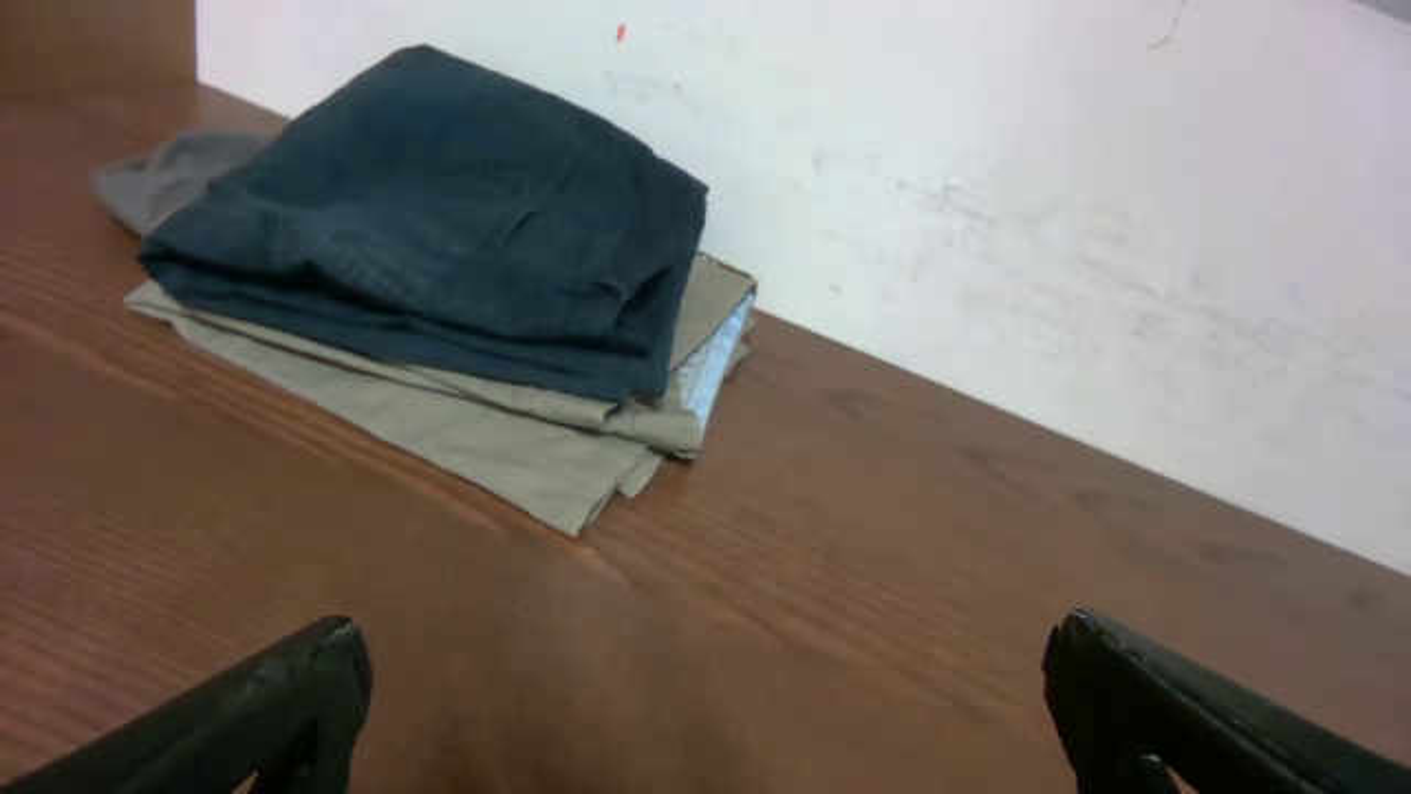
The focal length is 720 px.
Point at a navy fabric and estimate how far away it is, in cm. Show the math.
Position in the image: (453, 230)
Opposite edges: (252, 161), (684, 281)
Size in pixels = sqrt((684 - 252)^2 + (281 - 161)^2) = 448 px
Real size: about 24.9 cm
Distance = focal length * real size / size in pixels = 720 * 24.9 / 448 = 40.0 cm
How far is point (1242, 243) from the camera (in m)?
0.520
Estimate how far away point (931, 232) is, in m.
0.559
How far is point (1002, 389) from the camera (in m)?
0.610
